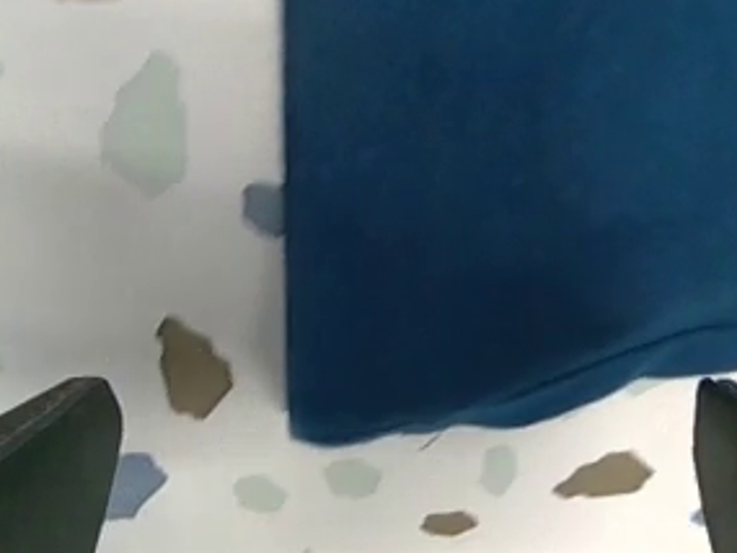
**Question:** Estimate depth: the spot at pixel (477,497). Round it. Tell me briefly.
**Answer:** 0.19 meters from the camera.

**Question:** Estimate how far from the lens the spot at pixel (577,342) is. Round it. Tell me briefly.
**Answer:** Depth: 0.17 meters.

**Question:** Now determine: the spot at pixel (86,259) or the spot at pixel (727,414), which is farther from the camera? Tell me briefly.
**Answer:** The spot at pixel (86,259) is deeper.

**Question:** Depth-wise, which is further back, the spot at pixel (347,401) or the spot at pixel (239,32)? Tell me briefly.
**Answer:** The spot at pixel (347,401) is more distant.

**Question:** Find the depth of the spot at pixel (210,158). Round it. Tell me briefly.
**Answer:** 0.15 meters.

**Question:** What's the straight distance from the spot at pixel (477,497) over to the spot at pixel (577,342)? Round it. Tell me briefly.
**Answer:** roughly 0.04 meters

